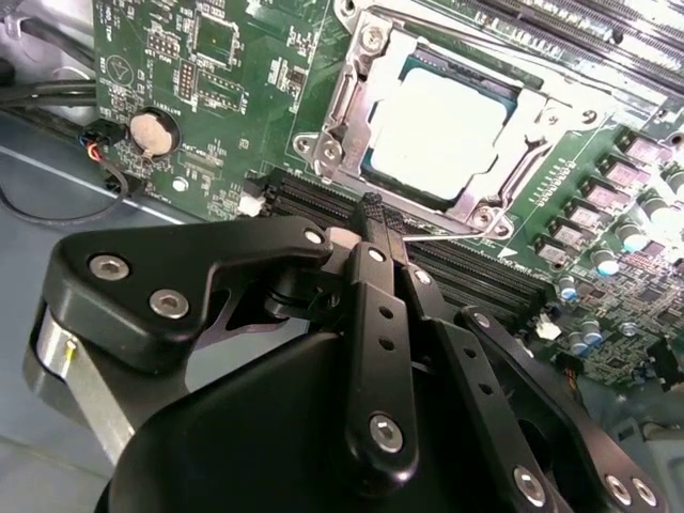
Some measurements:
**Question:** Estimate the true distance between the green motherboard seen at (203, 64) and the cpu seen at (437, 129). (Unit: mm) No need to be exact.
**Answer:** The cpu seen at (437, 129) lies at a distance from the green motherboard seen at (203, 64) of about 97 millimeters.

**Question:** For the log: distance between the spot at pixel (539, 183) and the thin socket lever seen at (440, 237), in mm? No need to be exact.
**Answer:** distance from the spot at pixel (539, 183) to the thin socket lever seen at (440, 237) is roughly 46 millimeters

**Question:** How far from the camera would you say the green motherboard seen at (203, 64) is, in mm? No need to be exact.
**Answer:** The green motherboard seen at (203, 64) appears at a camera distance of 170 millimeters.

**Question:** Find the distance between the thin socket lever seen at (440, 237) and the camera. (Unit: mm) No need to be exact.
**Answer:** The camera is separated from the thin socket lever seen at (440, 237) by 193 millimeters.

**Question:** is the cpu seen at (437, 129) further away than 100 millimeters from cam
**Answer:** yes

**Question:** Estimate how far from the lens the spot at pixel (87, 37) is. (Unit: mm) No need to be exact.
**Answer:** The photo places the spot at pixel (87, 37) at a depth of 191 millimeters.

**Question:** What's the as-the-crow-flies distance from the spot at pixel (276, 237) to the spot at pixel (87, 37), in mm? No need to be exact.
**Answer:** From the spot at pixel (276, 237) to the spot at pixel (87, 37) it is 162 millimeters.

